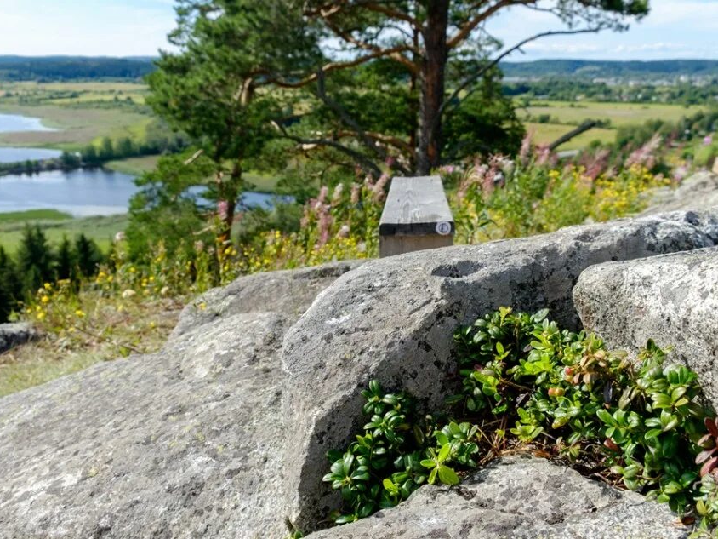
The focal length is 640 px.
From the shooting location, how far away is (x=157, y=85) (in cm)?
1782

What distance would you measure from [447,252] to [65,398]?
239cm

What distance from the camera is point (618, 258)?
2.99m

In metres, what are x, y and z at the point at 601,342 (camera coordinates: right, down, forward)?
(0.89, 0.27, 2.37)

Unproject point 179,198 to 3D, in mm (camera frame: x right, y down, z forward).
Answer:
(-4890, -1918, 17414)

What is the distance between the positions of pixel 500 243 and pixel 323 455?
4.72 ft

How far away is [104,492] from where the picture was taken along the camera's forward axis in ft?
8.91

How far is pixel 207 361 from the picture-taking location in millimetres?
3610

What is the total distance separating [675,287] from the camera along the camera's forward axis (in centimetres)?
222

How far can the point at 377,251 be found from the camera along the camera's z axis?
6912 millimetres

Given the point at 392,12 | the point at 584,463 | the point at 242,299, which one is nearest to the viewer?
the point at 584,463

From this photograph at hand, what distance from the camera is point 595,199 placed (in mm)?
8408

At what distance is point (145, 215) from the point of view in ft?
55.2

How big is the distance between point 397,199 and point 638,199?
569 cm

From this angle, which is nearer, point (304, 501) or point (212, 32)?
point (304, 501)

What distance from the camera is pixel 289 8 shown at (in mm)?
13309

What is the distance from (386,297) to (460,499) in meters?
0.97

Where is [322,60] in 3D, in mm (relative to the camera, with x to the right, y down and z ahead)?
(-821, -4747, 14564)

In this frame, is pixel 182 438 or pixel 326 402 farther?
pixel 182 438

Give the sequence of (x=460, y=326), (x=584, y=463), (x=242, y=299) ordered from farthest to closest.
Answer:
(x=242, y=299), (x=460, y=326), (x=584, y=463)

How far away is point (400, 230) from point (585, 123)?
1430cm

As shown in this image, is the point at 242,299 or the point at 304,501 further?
the point at 242,299

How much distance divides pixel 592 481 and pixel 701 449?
370mm
